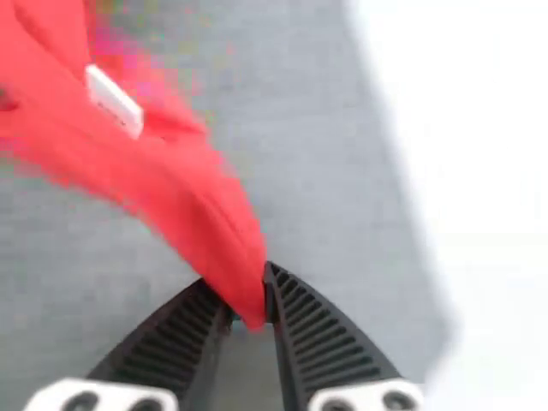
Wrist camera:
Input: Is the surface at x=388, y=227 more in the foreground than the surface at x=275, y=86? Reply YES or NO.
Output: NO
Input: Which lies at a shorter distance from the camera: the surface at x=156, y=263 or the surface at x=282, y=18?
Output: the surface at x=156, y=263
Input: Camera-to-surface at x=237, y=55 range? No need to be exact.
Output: about 33 centimeters
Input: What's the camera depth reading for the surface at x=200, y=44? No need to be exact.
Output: about 31 centimeters
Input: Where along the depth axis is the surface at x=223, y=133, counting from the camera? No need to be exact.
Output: about 33 centimeters
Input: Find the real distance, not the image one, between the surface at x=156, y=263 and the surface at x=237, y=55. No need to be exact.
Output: about 18 centimeters
